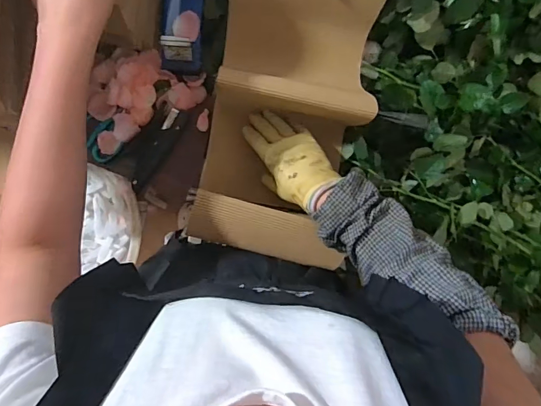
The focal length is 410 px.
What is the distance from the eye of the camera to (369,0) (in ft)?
1.856

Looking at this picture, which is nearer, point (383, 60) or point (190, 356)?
point (190, 356)

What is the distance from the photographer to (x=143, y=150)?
68.4 cm

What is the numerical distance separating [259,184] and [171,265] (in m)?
0.187

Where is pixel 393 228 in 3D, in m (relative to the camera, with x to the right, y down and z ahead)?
(0.146, 0.029, 0.496)

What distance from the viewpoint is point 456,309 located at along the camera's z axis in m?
0.436

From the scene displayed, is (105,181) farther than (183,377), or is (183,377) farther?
(105,181)

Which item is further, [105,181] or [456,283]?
[105,181]

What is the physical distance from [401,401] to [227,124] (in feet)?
1.544

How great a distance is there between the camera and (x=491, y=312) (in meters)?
0.438

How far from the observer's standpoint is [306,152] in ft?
1.896

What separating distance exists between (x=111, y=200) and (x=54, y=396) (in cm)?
125.9

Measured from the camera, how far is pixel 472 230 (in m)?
0.757

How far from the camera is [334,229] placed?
0.506 m

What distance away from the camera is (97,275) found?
1.048 ft

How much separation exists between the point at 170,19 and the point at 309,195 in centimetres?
34.9

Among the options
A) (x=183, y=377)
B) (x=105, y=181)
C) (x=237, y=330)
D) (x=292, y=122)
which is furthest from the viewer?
(x=105, y=181)

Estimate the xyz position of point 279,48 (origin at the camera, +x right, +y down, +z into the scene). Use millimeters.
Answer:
(13, -235, 620)

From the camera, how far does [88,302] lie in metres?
0.299

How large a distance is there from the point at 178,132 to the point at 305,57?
0.775ft

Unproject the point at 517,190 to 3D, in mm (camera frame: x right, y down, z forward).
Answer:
(444, -23, 760)

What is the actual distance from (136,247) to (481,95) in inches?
36.18

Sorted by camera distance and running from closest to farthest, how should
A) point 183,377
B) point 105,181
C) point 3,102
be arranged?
point 183,377
point 3,102
point 105,181
